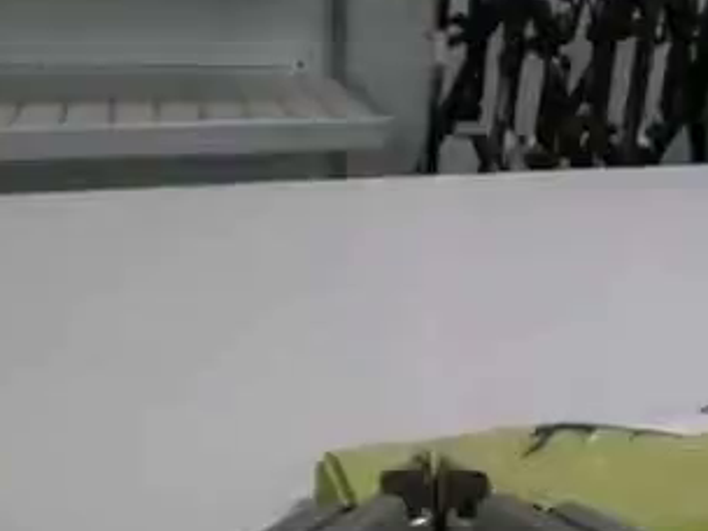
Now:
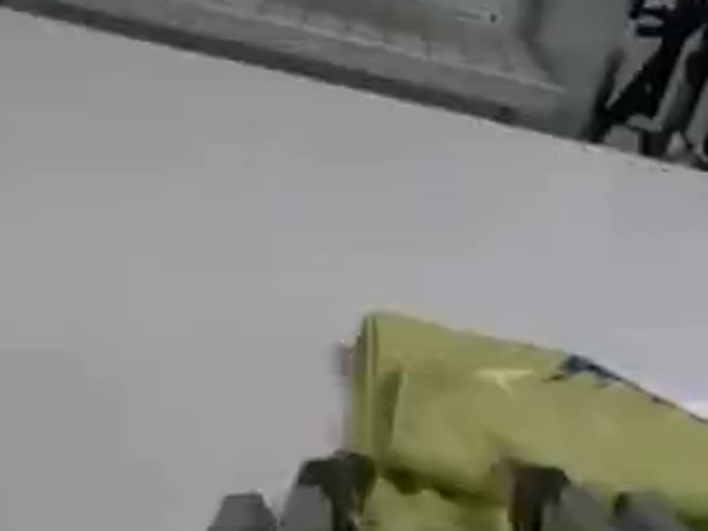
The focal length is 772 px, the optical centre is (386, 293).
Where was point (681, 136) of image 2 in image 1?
[512, 132]
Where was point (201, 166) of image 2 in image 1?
[62, 329]
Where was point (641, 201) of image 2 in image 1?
[520, 221]
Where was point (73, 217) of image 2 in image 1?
out of view
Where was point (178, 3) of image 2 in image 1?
out of view
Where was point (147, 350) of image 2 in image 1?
out of view
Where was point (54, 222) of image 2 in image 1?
out of view
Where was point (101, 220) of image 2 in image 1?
out of view
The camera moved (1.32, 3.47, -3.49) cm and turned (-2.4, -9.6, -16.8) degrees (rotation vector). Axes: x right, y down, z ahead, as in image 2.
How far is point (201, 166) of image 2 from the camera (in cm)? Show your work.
Same point in image 1: (62, 329)
Lens distortion: small
Corrected for the turn = (62, 329) rotated by (2.4, 9.6, 16.8) degrees = (211, 224)
Parallax in y = 224 − 166 = 58 px
Pixels from centre = 224 − 293 = -69 px
Depth = (focal length × move down − pixels from centre × move ahead) / parallax = (772 × 3.47 − (-69) × (-3.49)) / 58 = (2678.84 − 240.81) / 58 = 2438.03 / 58 = 42.0 cm
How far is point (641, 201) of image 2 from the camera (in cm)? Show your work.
Same point in image 1: (520, 221)
Lens distortion: small
Corrected for the turn = (520, 221) rotated by (2.4, 9.6, 16.8) degrees = (679, 248)
Parallax in y = 248 − 201 = 47 px
Pixels from centre = 248 − 293 = -45 px
Depth = (focal length × move down − pixels from centre × move ahead) / parallax = (772 × 3.47 − (-45) × (-3.49)) / 47 = (2678.84 − 157.05) / 47 = 2521.79 / 47 = 53.7 cm
